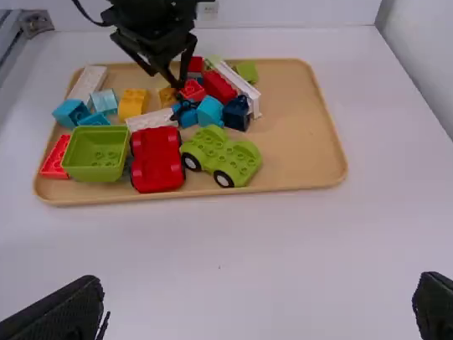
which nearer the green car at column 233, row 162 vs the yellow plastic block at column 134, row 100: The green car
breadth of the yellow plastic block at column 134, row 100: 3.7 cm
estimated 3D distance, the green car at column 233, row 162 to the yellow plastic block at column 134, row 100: 18.1 cm
